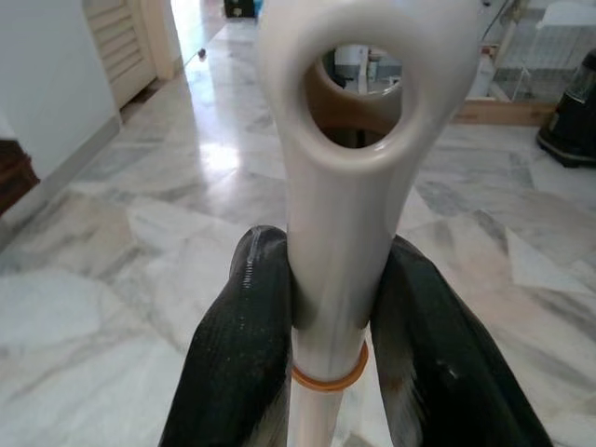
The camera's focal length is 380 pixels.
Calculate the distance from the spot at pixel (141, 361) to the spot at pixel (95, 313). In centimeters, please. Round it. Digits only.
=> 21
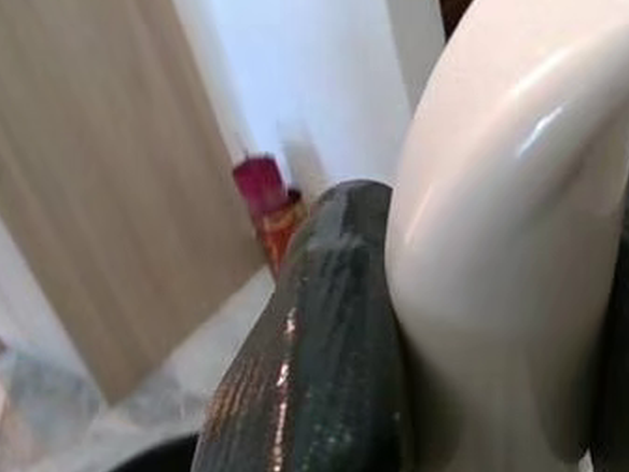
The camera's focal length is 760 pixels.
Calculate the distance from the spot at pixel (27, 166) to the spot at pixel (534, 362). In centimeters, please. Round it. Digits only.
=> 119
